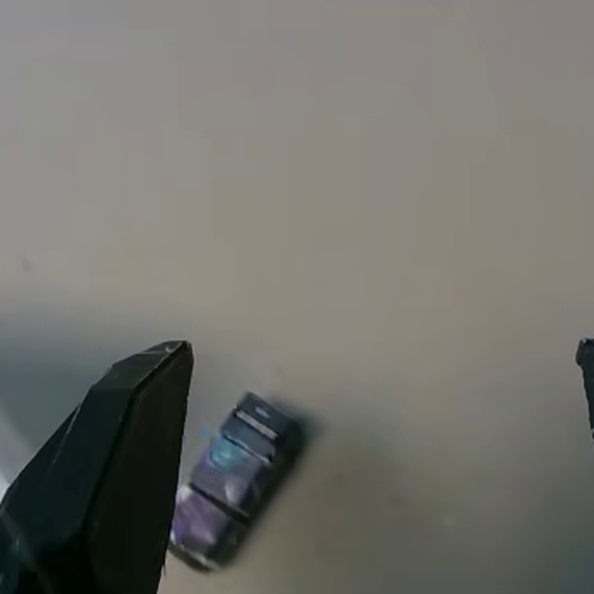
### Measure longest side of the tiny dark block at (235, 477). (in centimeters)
About 4.4 cm.

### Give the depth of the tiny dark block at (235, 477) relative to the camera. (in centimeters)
Somewhere near 16.6 cm.

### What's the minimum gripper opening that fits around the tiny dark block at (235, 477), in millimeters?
I'd put it at 21 mm.

